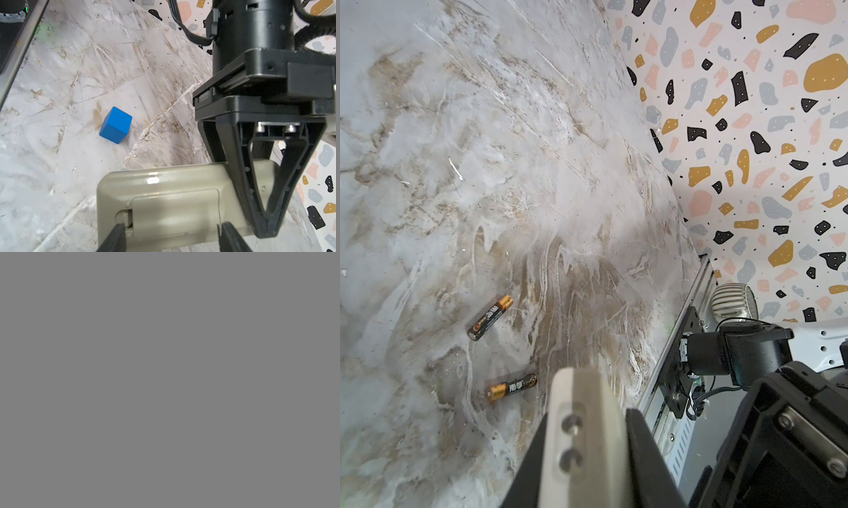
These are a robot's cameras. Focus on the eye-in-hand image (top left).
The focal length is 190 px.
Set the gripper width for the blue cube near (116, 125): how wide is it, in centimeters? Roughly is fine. 3 cm.
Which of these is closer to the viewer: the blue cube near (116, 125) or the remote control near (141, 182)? The remote control.
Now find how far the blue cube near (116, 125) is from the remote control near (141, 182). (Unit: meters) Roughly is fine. 0.14 m.
